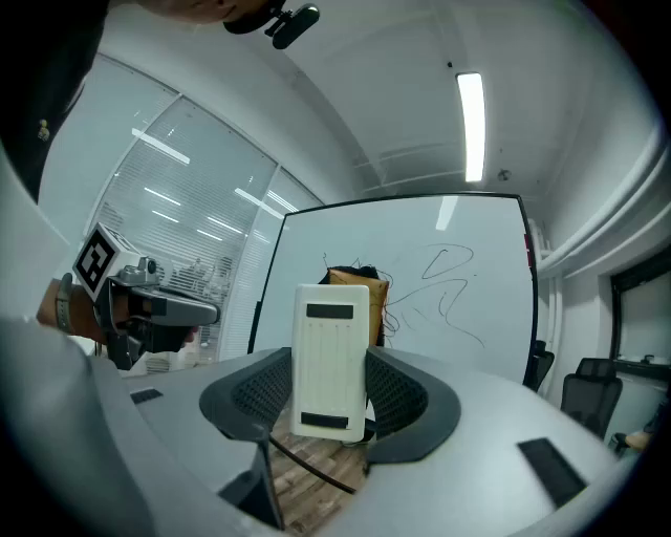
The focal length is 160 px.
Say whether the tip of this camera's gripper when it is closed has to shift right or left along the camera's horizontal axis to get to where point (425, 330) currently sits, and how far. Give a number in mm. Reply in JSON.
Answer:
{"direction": "right", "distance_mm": 296}

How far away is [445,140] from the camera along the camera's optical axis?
57.57 inches

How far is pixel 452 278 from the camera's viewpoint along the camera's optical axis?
0.443 metres

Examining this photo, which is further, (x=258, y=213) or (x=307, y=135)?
(x=307, y=135)

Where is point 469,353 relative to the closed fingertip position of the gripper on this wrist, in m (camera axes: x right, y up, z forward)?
(0.412, -0.209, 0.244)

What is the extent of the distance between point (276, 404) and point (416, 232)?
62.4cm

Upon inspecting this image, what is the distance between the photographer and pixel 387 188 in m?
2.602

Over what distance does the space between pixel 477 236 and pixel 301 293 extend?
0.620 meters

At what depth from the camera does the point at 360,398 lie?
0.262 ft

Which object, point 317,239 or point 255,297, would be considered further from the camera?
point 255,297

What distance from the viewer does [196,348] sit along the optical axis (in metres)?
0.880

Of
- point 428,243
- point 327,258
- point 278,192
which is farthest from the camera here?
point 278,192

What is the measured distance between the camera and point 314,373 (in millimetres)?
88

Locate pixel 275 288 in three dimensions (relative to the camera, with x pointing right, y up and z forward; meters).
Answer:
(-0.327, -0.124, 0.845)

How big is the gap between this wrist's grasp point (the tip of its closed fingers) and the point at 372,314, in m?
0.040

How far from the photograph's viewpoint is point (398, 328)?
0.485 metres

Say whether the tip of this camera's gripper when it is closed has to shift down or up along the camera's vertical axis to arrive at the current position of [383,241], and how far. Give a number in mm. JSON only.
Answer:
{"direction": "up", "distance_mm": 152}

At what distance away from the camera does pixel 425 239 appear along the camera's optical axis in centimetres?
52.4

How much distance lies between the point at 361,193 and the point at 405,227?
7.424ft

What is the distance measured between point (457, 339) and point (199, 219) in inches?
62.33

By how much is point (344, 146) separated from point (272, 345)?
2606 millimetres

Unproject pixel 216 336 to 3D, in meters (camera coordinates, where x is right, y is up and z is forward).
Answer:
(-0.915, -0.542, 1.007)

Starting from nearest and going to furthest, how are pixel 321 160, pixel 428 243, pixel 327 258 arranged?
1. pixel 428 243
2. pixel 327 258
3. pixel 321 160

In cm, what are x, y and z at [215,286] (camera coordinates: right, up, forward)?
(-90.6, -15.5, 104.0)

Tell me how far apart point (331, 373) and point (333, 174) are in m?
2.355

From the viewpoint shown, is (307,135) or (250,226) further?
(307,135)

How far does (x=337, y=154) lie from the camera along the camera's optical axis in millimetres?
2036
